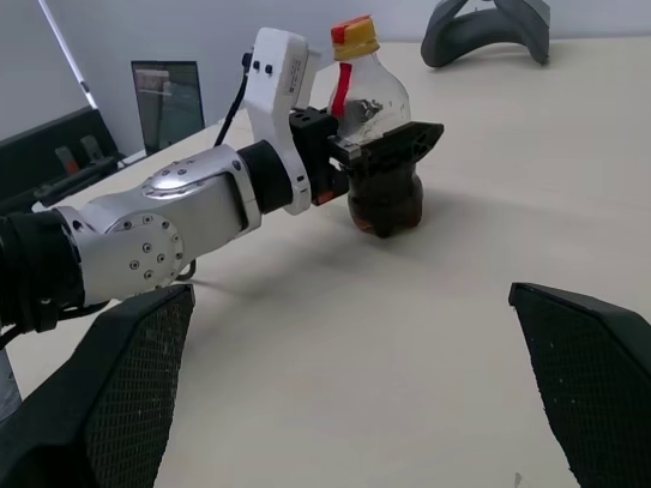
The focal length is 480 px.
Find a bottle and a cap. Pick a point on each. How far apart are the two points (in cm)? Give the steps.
Bottle: pixel (371, 101), depth ≈ 31.4 cm
Cap: pixel (354, 38), depth ≈ 29.4 cm
Offset across the image ≈ 3.5 cm
Depth offset = 31.4 − 29.4 = 2.0 cm
Distance = √(offset across the image² + depth offset²) = √(3.5² + 2.0²) = 4.0 cm
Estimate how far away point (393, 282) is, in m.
0.338
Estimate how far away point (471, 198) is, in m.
0.394
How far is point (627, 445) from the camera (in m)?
0.067
